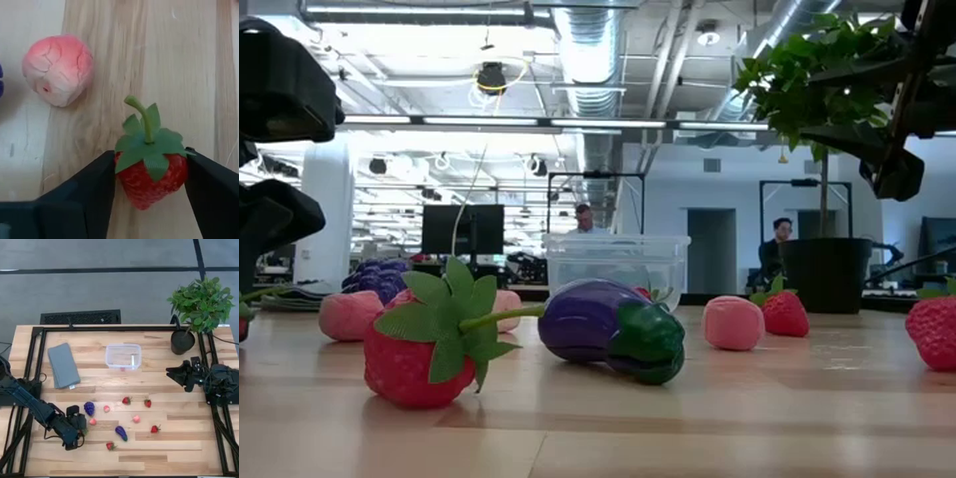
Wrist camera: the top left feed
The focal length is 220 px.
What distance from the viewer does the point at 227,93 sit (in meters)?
0.125

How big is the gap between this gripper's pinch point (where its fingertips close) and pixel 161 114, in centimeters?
2.6

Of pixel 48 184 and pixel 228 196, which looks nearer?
pixel 228 196

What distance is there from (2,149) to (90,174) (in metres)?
0.053

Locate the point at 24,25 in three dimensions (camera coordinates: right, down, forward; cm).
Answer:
(-5.0, -4.9, 11.4)

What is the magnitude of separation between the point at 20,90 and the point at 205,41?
0.355ft

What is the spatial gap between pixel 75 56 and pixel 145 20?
0.056m

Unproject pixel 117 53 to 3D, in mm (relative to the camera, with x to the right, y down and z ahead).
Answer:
(-1, -36, 119)

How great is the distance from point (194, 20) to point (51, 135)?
107 millimetres

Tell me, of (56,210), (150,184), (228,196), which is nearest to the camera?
(56,210)

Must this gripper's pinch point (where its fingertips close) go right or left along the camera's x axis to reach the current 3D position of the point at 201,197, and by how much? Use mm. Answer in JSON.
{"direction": "right", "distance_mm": 18}

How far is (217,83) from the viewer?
4.92 inches

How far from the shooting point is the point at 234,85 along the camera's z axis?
0.126m

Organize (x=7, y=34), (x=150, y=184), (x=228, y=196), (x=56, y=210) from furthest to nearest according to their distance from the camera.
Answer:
(x=7, y=34) → (x=150, y=184) → (x=228, y=196) → (x=56, y=210)

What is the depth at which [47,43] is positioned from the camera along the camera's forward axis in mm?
90

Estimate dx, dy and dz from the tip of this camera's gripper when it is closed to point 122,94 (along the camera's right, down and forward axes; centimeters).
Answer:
(-1.3, -3.4, 0.7)

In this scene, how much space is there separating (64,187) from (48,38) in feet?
0.201

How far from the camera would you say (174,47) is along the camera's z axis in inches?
4.90

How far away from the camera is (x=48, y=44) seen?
0.090 metres

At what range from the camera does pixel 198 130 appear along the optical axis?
11.9cm

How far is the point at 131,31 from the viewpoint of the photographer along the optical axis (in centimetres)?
12.2

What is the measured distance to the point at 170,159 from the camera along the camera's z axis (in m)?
0.086

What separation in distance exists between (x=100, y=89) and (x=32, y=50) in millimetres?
38

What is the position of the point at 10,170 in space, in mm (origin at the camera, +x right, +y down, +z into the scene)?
(-51, 24, 103)

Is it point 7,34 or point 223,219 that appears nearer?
point 223,219

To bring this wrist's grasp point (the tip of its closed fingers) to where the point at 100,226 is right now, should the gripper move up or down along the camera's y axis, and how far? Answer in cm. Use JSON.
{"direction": "down", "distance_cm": 1.8}

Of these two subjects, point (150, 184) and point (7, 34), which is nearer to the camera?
point (150, 184)
